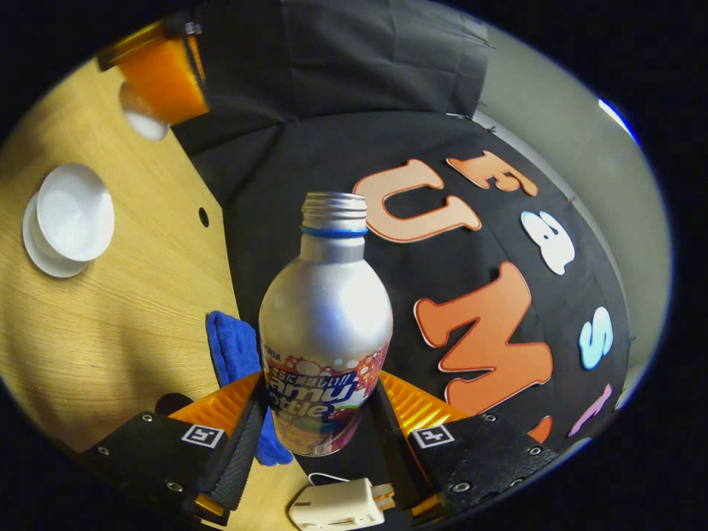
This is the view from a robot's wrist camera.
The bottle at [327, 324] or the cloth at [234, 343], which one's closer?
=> The bottle
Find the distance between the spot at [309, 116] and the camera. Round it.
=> About 71cm
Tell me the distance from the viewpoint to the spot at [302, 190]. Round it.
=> About 60cm
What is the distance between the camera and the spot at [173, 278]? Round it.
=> About 28cm
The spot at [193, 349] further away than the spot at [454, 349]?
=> No
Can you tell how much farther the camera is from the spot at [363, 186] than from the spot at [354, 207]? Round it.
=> About 52cm
